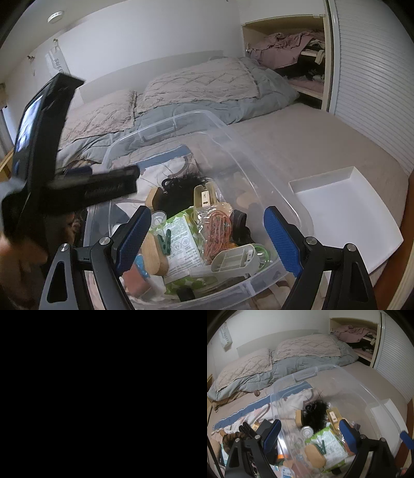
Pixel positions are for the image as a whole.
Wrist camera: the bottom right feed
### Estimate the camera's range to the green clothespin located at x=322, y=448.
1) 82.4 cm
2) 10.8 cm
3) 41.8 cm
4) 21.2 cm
4

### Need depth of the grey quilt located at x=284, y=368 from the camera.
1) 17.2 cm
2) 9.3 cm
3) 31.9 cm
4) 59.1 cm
4

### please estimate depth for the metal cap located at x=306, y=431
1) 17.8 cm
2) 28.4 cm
2

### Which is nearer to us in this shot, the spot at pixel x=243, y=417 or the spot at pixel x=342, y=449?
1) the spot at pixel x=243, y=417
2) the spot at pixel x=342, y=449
2

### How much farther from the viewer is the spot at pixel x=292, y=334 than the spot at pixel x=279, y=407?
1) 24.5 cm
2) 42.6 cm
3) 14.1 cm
2

